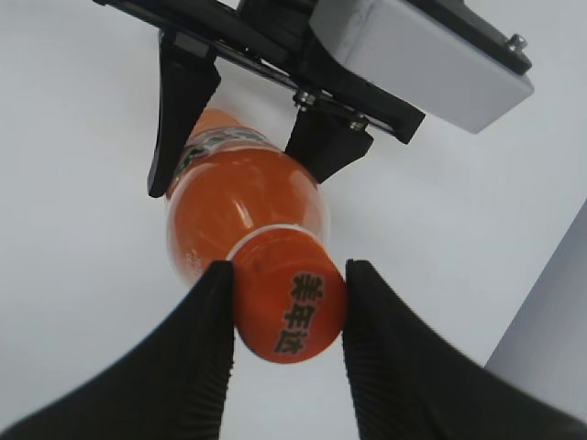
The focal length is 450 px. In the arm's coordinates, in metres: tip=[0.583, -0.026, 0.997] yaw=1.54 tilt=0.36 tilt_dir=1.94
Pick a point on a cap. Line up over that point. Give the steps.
Cap: at (292, 311)
Where the gripper would land: (291, 297)
Offset right in the picture ≈ -0.004 m
Offset up in the picture ≈ 0.004 m
Picture right, in the arm's axes = (cos(yaw), sin(yaw)) = (cos(1.54), sin(1.54)) = (0.031, 1.000)
Picture up, in the arm's axes = (-sin(yaw), cos(yaw)) = (-1.000, 0.031)
Move = offset right × picture right + offset up × picture up = -0.004 × (0.031, 1.000) + 0.004 × (-1.000, 0.031) = (-0.004, -0.004) m
Goal = tip + move = (0.583, -0.026) + (-0.004, -0.004) = (0.579, -0.030) m
Length of the move = √((-0.004)² + (-0.004)²) = 0.006 m
Lined up before the move (within 0.02 m)? 0.006 < 0.02, so yes
